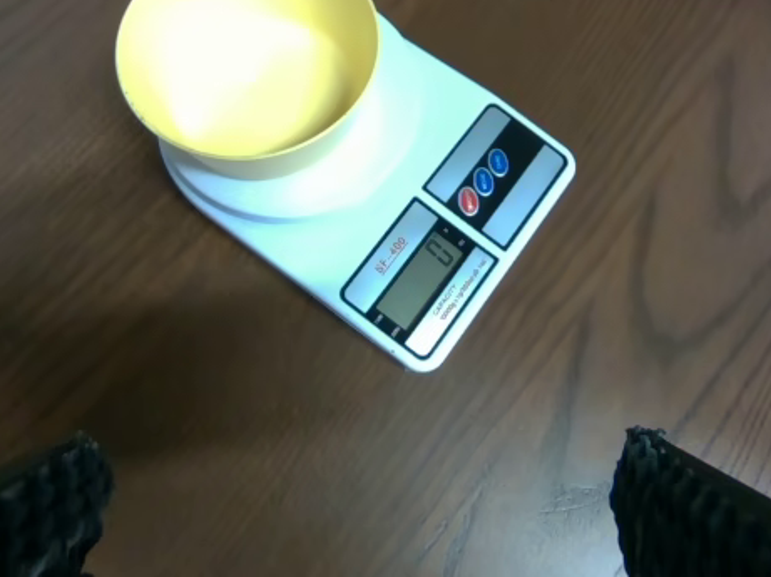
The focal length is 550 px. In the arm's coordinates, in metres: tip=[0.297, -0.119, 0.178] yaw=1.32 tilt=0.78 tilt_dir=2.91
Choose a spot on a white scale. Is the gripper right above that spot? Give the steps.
White scale: pixel (472, 241)
Spot straight below the gripper: (370, 461)
Gap right in the image ≈ 0.053 m
Gap up in the image ≈ 0.110 m
Image right, in the arm's axes = (cos(yaw), sin(yaw)) = (cos(1.32), sin(1.32)) = (0.248, 0.969)
Image up, in the arm's axes = (-sin(yaw), cos(yaw)) = (-0.969, 0.248)
Move = gap right × image right + gap up × image up = 0.053 × (0.248, 0.969) + 0.110 × (-0.969, 0.248) = (-0.093, 0.079) m
Target = tip + move = (0.297, -0.119) + (-0.093, 0.079) = (0.204, -0.040) m
Distance to move = √((-0.093)² + 0.079²) = 0.122 m
Lined up (within 0.02 m)? 0.122 ≥ 0.02, so no
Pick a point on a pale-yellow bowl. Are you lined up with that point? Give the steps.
Pale-yellow bowl: pixel (246, 67)
Spot straight below the gripper: (370, 461)
Gap right in the image ≈ -0.065 m
Gap up in the image ≈ 0.195 m
Image right, in the arm's axes = (cos(yaw), sin(yaw)) = (cos(1.32), sin(1.32)) = (0.248, 0.969)
Image up, in the arm's axes = (-sin(yaw), cos(yaw)) = (-0.969, 0.248)
Move = gap right × image right + gap up × image up = -0.065 × (0.248, 0.969) + 0.195 × (-0.969, 0.248) = (-0.205, -0.015) m
Target = tip + move = (0.297, -0.119) + (-0.205, -0.015) = (0.092, -0.134) m
Distance to move = √((-0.205)² + (-0.015)²) = 0.206 m
Lined up (within 0.02 m)? 0.206 ≥ 0.02, so no
